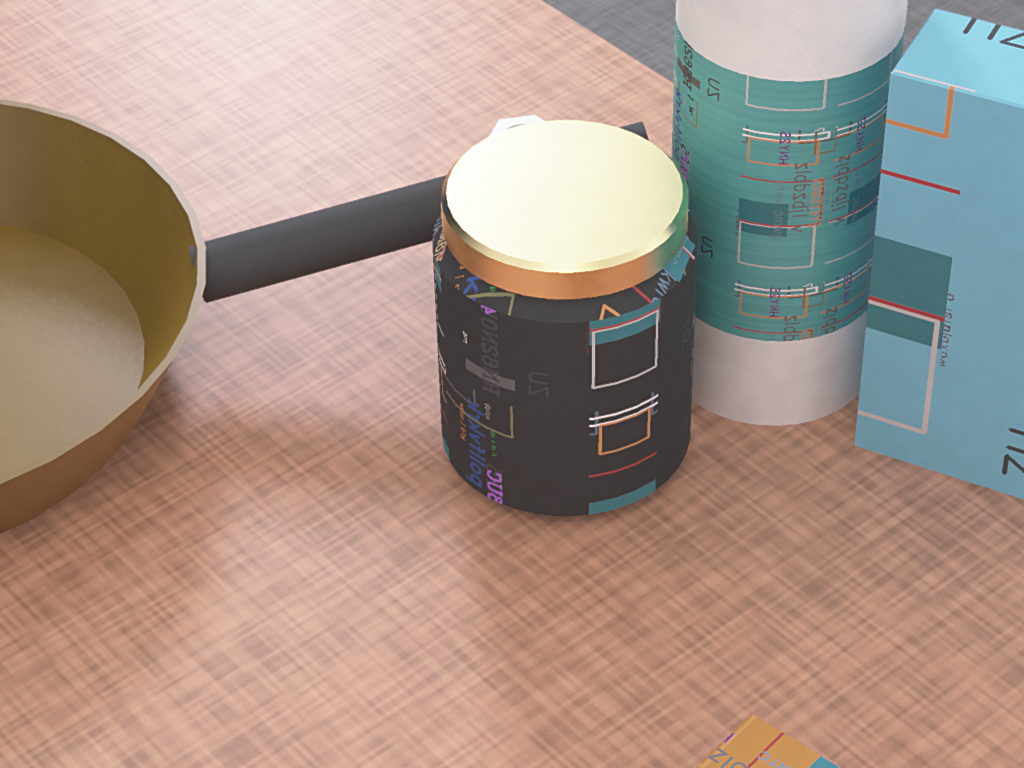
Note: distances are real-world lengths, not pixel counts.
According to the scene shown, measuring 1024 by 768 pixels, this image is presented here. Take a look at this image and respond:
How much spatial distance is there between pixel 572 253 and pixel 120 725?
21.0 centimetres

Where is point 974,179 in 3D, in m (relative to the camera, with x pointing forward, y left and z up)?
(0.814, -0.147, 0.065)

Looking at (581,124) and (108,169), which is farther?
(108,169)

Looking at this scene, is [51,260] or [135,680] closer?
[135,680]

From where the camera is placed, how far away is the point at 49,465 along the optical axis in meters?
0.850

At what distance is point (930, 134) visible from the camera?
2.662 feet

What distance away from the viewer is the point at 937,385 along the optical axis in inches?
34.43

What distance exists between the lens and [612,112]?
1.066m

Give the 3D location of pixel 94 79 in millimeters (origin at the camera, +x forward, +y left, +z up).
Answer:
(1091, 178, 130)

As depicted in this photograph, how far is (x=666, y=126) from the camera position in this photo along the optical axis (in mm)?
1058

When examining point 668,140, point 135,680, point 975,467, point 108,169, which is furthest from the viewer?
point 668,140

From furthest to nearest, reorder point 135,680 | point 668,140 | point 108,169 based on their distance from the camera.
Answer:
1. point 668,140
2. point 108,169
3. point 135,680

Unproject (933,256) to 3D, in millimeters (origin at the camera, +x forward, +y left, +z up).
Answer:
(841, -139, 42)

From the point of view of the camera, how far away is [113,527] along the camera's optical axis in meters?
0.887

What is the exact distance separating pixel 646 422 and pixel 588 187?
8.3 cm

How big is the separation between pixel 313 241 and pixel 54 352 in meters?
0.109

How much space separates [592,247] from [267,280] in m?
0.163

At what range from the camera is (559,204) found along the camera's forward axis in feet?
2.739

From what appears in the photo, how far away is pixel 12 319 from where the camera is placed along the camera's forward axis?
0.966 meters

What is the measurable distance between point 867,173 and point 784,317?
6.1cm

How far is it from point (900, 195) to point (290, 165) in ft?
0.997

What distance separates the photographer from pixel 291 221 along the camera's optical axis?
0.932m

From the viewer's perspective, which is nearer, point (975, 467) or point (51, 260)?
point (975, 467)
